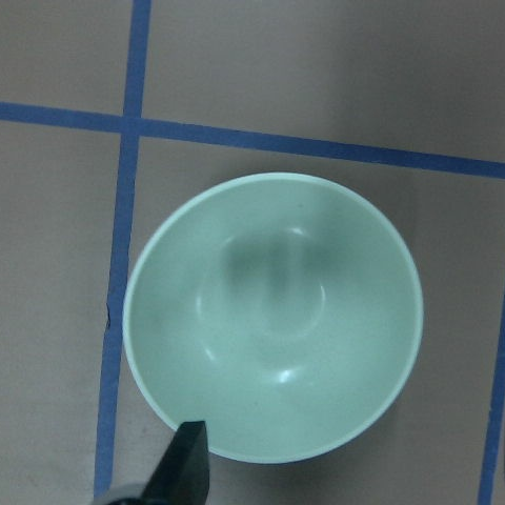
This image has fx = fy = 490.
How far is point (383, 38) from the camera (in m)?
0.29
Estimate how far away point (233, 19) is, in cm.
27.8
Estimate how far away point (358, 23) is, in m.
0.29
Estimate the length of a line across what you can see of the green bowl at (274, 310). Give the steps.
Actual size ≈ 14.2 cm
Opposite edges: (148, 242), (398, 391)
Size in the image = √((398 − 148)² + (391 − 242)²) = 291 px
